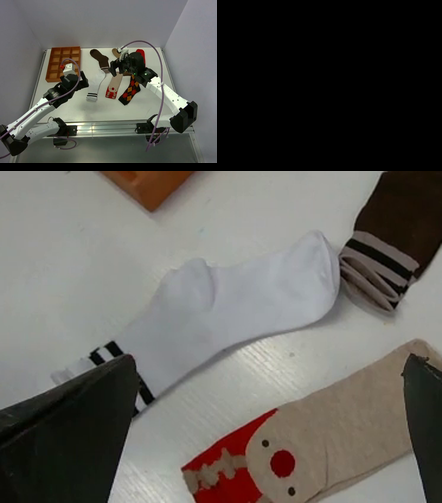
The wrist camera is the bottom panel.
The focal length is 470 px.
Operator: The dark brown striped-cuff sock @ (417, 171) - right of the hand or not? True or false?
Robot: true
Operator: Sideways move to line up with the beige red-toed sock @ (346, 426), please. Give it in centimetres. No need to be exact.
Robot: right: 6 cm
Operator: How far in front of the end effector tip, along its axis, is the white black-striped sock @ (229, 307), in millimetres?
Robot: 205 mm
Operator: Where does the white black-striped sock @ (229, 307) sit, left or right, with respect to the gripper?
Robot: left
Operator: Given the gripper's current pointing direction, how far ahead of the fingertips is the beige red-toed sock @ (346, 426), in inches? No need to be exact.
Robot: 4 in
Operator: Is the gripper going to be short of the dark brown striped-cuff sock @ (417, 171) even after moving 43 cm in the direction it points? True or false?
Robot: false
